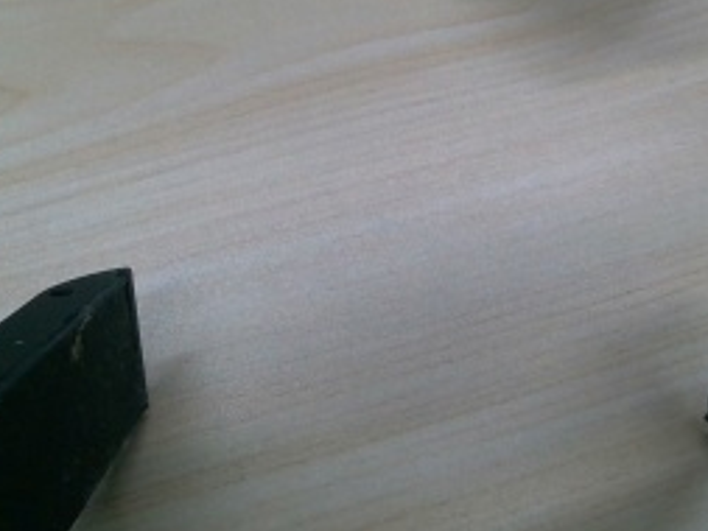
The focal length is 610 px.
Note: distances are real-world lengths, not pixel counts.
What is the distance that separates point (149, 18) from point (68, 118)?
32mm

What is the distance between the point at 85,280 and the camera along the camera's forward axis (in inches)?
3.30

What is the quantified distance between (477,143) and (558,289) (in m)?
0.035

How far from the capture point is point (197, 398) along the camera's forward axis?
0.329ft

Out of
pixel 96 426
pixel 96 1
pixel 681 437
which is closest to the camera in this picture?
pixel 96 426

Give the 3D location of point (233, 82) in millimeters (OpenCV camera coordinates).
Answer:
(-26, -39, 131)

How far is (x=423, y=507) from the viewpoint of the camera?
9.3 cm

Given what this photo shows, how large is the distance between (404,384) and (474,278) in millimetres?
24

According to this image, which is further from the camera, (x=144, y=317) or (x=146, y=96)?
(x=146, y=96)

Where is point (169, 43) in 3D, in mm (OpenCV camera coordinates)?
(-41, -50, 136)

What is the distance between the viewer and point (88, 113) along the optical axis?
0.127 m

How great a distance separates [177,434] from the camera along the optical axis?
97 mm

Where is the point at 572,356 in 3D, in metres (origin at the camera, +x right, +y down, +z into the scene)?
(0.038, 0.016, 0.103)

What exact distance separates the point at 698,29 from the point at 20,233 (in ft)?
0.502

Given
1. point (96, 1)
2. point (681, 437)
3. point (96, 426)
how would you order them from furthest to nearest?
point (96, 1) → point (681, 437) → point (96, 426)

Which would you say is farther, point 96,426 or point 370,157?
point 370,157

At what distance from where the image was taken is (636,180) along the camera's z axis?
12.0 centimetres

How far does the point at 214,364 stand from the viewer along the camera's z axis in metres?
0.103

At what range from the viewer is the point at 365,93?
5.11 inches

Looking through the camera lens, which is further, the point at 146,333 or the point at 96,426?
the point at 146,333

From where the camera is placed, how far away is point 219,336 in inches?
4.13

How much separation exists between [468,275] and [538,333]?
0.053ft

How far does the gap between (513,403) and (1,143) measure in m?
0.111
